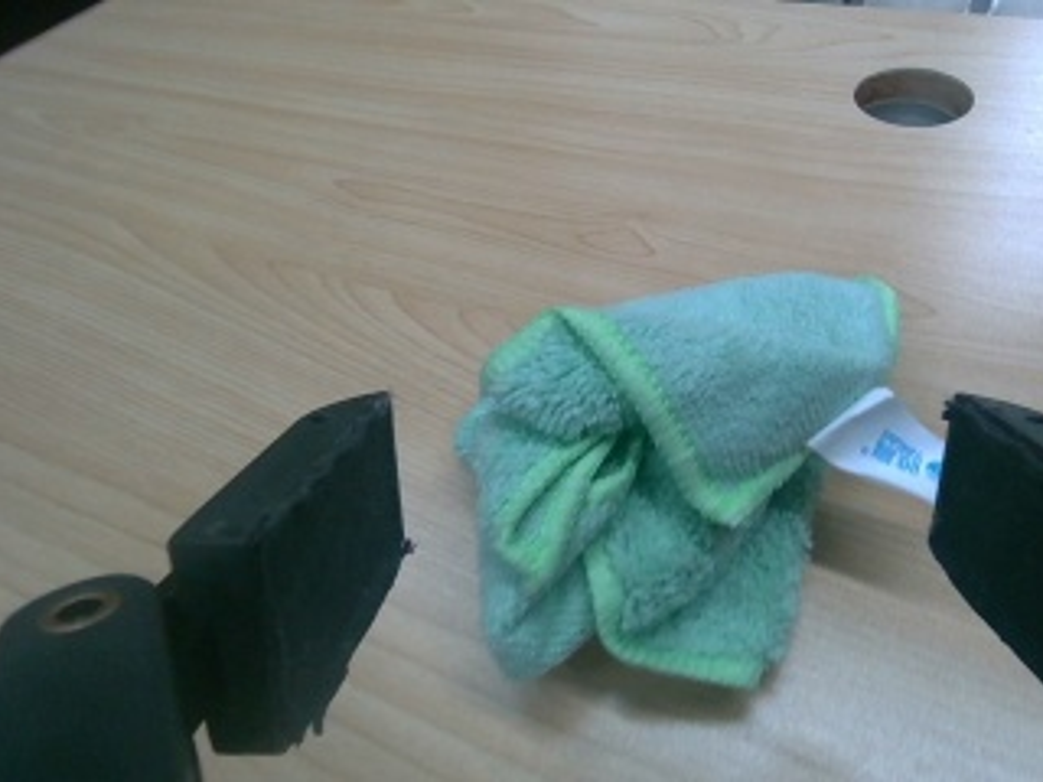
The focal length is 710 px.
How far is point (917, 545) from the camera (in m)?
0.18
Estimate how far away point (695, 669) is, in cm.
15.4
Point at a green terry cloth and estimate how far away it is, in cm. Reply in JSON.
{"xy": [660, 399], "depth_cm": 14.9}
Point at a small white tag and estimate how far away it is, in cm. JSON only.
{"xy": [871, 444], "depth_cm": 16.4}
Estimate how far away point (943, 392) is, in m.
0.21
